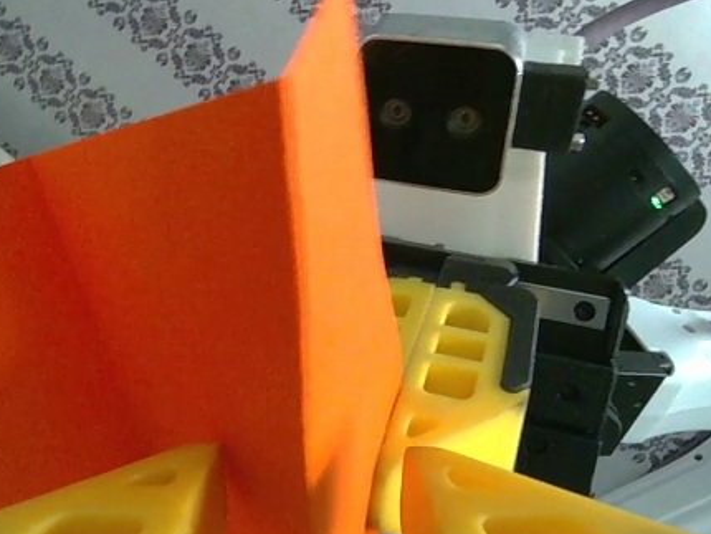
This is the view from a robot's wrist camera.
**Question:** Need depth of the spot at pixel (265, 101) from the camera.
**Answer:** 65 millimetres

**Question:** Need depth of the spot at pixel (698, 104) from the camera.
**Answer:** 650 millimetres

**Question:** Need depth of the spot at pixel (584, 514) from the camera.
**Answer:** 74 millimetres

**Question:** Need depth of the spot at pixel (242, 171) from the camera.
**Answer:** 70 millimetres

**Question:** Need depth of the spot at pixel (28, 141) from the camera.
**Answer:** 734 millimetres

